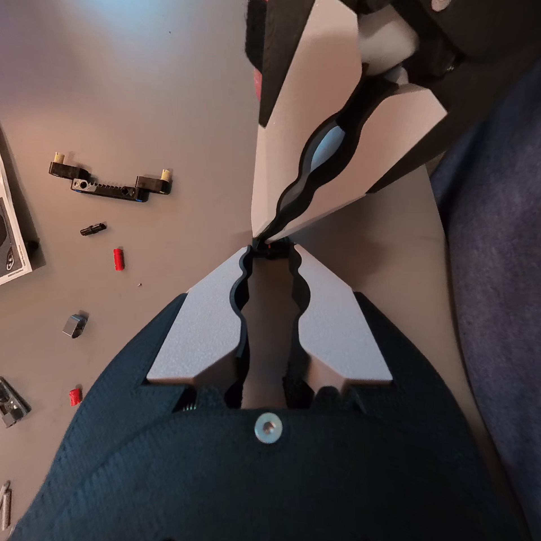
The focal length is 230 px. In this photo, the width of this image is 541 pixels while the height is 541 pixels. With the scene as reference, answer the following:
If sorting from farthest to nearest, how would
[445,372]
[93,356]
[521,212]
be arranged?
[93,356]
[445,372]
[521,212]

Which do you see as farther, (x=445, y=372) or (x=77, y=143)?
(x=77, y=143)

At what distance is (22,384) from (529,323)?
12.23 inches

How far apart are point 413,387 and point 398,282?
0.328ft

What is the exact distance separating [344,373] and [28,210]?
0.802 feet

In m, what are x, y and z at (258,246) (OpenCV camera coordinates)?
(-0.008, -0.016, 0.149)

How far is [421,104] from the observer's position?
87mm

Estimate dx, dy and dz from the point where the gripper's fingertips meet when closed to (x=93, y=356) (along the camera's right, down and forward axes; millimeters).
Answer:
(-127, 77, 11)

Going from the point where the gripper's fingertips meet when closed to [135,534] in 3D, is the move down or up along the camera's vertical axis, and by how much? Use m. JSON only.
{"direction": "down", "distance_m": 0.058}

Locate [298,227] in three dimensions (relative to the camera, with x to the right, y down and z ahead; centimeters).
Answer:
(1.6, -2.5, 13.1)

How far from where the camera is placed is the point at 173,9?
0.172 m

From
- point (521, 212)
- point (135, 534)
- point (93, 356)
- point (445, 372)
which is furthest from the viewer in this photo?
point (93, 356)

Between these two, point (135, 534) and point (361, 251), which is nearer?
point (135, 534)

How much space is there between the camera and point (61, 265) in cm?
16.8

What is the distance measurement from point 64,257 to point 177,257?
8.7cm

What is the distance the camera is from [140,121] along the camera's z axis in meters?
0.169

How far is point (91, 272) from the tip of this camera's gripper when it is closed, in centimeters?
13.3

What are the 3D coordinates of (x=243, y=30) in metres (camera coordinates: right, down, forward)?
(-0.019, -0.176, 0.166)

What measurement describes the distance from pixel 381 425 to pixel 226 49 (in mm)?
235

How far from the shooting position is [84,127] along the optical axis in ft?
0.567

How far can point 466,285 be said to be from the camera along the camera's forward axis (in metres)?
0.128

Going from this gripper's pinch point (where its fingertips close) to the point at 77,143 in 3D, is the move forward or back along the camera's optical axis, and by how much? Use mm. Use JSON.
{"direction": "forward", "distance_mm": 21}

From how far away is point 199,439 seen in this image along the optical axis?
0.155 feet

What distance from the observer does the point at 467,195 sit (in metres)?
0.131

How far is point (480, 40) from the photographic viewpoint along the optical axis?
0.235 ft

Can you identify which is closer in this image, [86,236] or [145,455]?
[145,455]

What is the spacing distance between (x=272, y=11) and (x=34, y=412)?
26.7 cm
